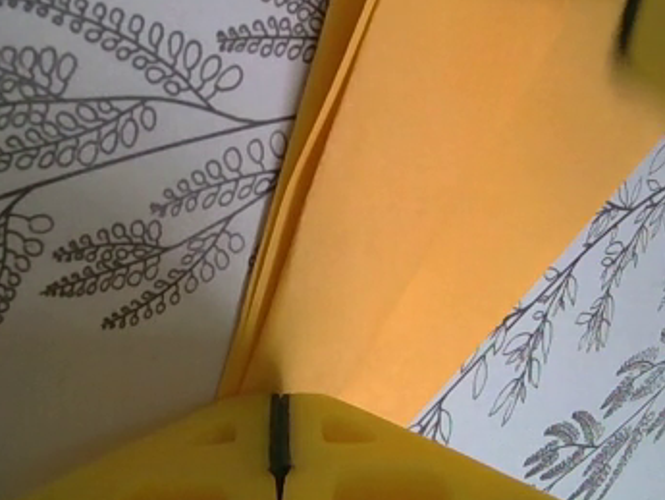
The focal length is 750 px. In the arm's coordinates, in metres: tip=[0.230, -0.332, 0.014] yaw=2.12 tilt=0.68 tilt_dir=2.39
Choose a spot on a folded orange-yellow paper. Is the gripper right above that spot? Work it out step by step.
Folded orange-yellow paper: pixel (505, 78)
Spot straight below the gripper: (266, 422)
Error right in the image: about 0.042 m
Error up in the image: about 0.039 m
Image right, in the arm's axes = (cos(yaw), sin(yaw)) = (cos(2.12), sin(2.12)) = (-0.522, 0.853)
Image up, in the arm's axes = (-sin(yaw), cos(yaw)) = (-0.853, -0.522)
Move = error right * image right + error up * image up = 0.042 * (-0.522, 0.853) + 0.039 * (-0.853, -0.522) = (-0.055, 0.015) m
Target = tip + move = (0.230, -0.332) + (-0.055, 0.015) = (0.175, -0.317) m
Distance to move = sqrt((-0.055)^2 + 0.015^2) = 0.057 m
Lined up (within 0.02 m)? 0.057 >= 0.02, so no
